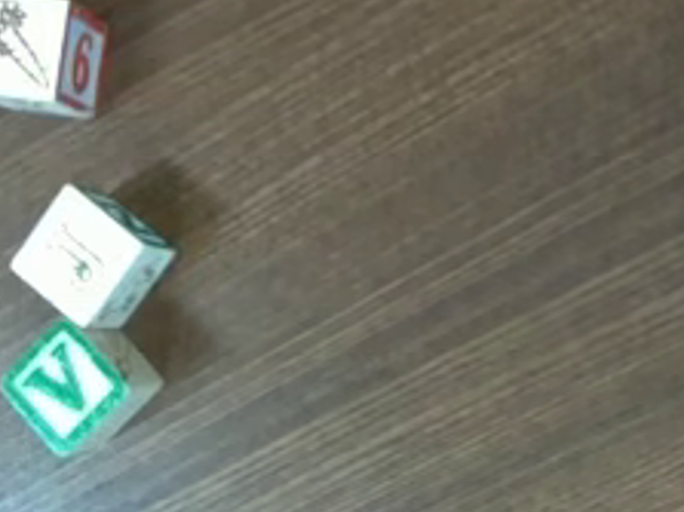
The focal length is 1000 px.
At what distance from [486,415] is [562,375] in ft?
0.080

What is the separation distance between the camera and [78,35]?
0.948 feet

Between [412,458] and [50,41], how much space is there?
0.518 feet

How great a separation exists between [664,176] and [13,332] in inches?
7.94

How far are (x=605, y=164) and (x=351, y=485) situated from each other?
0.388 ft

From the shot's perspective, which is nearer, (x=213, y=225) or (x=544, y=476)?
(x=544, y=476)

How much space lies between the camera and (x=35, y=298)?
31.1 cm

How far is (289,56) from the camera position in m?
0.302

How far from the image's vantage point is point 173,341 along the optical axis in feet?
0.995

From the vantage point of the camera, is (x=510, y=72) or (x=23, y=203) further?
(x=23, y=203)

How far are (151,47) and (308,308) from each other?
0.310 ft

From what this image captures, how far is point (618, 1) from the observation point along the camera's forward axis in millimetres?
287

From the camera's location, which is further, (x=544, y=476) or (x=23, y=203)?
(x=23, y=203)

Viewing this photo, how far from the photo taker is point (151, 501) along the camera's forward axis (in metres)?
0.302

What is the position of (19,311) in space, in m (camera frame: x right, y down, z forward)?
(-0.102, 0.018, 0.312)

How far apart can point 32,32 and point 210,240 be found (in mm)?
78

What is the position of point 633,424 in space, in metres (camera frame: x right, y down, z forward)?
(0.081, 0.048, 0.280)

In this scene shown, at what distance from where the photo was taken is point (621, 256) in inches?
11.14

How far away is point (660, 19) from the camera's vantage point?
28.5 centimetres

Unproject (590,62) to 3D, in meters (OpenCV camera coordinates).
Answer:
(0.070, -0.054, 0.287)

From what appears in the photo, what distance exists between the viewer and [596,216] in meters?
0.285
